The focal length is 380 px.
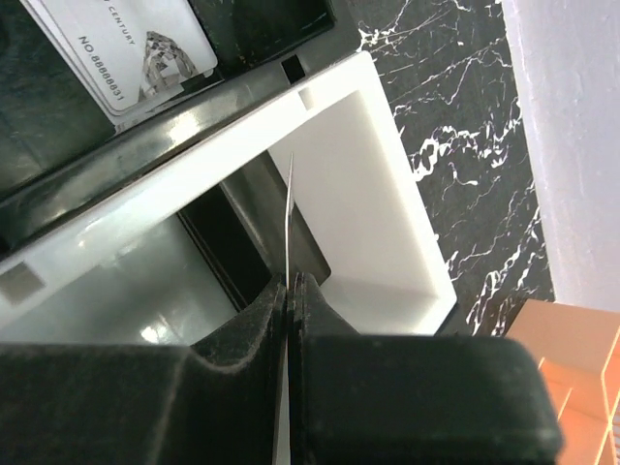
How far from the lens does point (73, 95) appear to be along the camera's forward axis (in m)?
0.142

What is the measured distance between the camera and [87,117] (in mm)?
146

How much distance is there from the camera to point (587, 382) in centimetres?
33.5

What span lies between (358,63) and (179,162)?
74mm

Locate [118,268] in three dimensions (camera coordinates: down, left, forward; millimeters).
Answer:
(13, 79, 156)

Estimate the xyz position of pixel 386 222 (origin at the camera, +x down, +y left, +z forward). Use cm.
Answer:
(-0.6, -3.2, 16.4)

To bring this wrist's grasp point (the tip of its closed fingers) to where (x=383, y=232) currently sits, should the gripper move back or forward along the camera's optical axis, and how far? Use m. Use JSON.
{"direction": "forward", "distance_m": 0.021}

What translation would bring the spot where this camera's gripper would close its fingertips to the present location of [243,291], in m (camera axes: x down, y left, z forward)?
(0.011, 0.026, 0.043)

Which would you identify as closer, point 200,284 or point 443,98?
point 200,284

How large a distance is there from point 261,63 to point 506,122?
1.117ft

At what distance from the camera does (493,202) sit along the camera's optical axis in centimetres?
36.6

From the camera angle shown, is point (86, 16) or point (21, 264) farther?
point (86, 16)

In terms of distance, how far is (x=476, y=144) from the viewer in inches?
13.38

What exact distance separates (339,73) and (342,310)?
0.380 ft

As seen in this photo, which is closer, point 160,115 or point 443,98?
point 160,115

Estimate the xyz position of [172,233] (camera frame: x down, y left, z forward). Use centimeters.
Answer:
(-0.1, 6.1, 16.9)

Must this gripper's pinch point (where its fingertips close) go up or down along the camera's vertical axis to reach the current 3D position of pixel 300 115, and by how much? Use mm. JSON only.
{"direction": "up", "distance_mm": 54}

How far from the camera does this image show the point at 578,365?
13.38 inches

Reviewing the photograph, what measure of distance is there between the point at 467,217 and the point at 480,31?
6.53 inches

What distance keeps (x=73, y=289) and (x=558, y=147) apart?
18.38 inches

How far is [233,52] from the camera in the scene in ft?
0.543

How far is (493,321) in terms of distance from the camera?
38.1cm

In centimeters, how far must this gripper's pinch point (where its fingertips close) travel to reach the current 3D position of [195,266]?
5.3

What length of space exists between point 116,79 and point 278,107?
0.265ft

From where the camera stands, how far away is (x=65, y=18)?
5.41 inches

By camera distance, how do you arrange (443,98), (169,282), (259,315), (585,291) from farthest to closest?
(585,291) → (443,98) → (169,282) → (259,315)

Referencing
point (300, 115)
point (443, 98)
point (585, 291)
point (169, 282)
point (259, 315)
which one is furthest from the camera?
point (585, 291)
